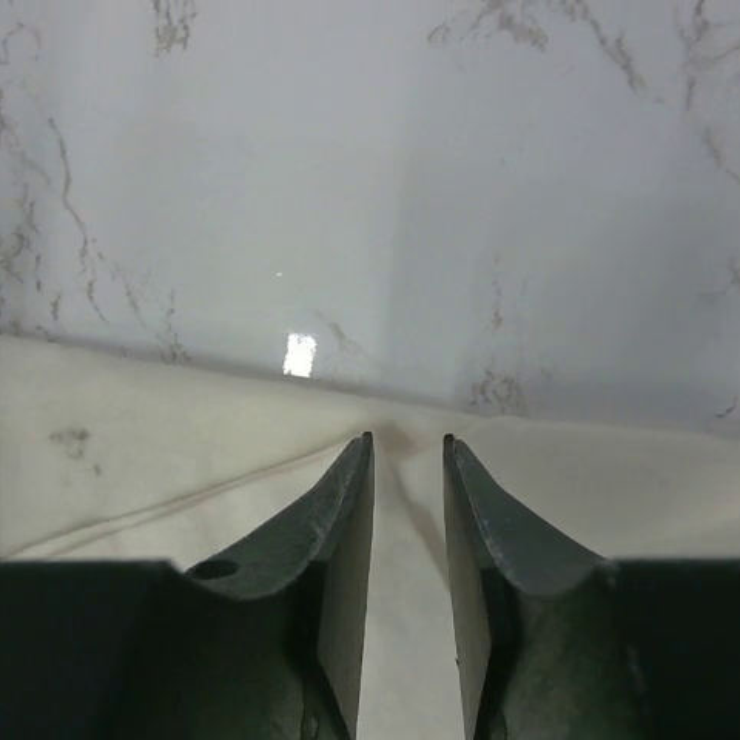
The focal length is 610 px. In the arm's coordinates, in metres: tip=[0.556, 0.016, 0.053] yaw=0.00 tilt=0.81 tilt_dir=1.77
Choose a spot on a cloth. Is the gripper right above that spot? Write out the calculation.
Cloth: pixel (67, 454)
Spot straight below the gripper: (431, 432)
Gap right in the image ≈ -0.133 m
Gap up in the image ≈ -0.012 m
Image right, in the arm's axes = (cos(yaw), sin(yaw)) = (cos(0.00), sin(0.00)) = (1.000, 0.000)
Image up, in the arm's axes = (-sin(yaw), cos(yaw)) = (0.000, 1.000)
Move = gap right * image right + gap up * image up = -0.133 * (1.000, 0.000) + (-0.012) * (0.000, 1.000) = (-0.133, -0.012) m
Goal = tip + move = (0.556, 0.016) + (-0.133, -0.012) = (0.423, 0.004) m
Distance to move = sqrt((-0.133)^2 + (-0.012)^2) = 0.134 m
Lined up (within 0.02 m)? 0.134 >= 0.02, so no
